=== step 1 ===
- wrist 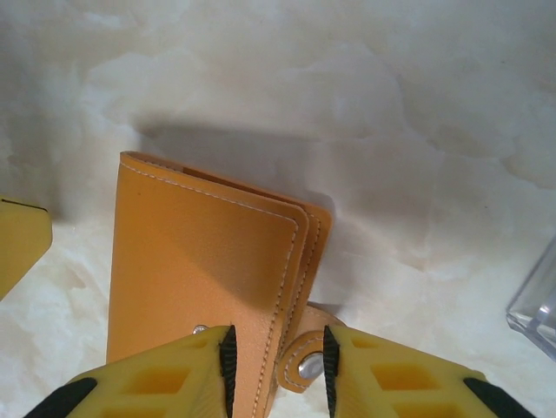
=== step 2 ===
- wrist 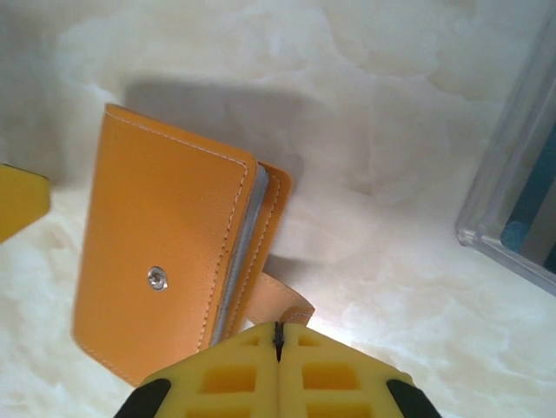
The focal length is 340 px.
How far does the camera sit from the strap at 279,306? 13.2 centimetres.
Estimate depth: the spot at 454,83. 11.5 centimetres.
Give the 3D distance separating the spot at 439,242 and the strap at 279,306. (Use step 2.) 6.5 centimetres.
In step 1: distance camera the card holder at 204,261 10.9 centimetres.
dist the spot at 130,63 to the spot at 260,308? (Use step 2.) 11.0 centimetres.
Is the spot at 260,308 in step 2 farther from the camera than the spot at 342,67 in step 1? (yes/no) Yes.
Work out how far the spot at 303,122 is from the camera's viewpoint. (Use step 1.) 11.6 centimetres.
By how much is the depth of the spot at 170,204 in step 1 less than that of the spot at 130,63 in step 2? 2.6 centimetres.
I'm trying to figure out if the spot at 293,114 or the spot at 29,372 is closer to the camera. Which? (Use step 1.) The spot at 293,114.
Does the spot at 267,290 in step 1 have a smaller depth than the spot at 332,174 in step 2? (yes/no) Yes.
